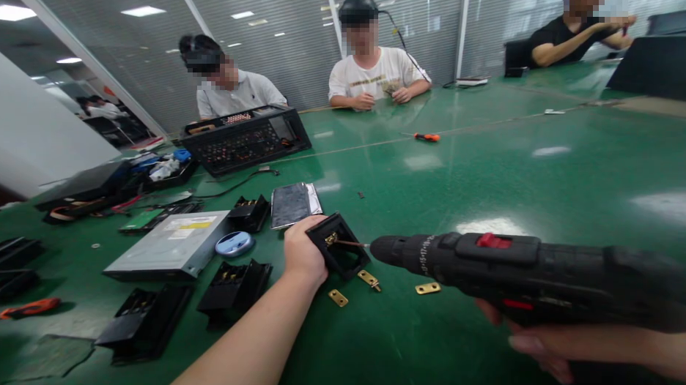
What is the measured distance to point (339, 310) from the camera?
10.81 inches

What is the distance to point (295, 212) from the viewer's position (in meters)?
0.443

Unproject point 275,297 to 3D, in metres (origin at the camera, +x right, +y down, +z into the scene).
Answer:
(-0.072, 0.148, 0.239)

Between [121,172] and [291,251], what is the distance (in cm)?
101.2

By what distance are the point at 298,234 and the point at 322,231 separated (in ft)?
0.105

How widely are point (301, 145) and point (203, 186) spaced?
0.362 meters

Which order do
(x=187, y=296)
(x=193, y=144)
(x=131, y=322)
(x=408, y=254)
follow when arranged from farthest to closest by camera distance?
(x=193, y=144), (x=187, y=296), (x=131, y=322), (x=408, y=254)

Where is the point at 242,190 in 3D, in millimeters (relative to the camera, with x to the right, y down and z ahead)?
(-280, -5, 641)

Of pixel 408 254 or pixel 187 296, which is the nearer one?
pixel 408 254

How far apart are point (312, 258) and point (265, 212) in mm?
256

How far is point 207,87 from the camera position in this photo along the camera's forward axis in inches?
53.21

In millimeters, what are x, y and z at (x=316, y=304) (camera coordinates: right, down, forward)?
(-34, 189, 285)

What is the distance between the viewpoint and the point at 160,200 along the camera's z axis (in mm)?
675

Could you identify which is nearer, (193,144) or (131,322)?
(131,322)

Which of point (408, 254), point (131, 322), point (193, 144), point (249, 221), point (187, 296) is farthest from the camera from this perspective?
point (193, 144)

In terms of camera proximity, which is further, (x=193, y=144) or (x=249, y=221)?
(x=193, y=144)

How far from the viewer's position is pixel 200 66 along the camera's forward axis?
118.5cm

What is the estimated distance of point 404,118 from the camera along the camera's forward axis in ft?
5.069

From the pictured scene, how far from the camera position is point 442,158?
3018mm

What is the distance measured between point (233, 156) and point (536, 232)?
793 millimetres

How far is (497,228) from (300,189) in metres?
0.382

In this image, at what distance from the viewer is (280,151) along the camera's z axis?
0.803 meters

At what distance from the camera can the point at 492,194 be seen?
16.36 inches
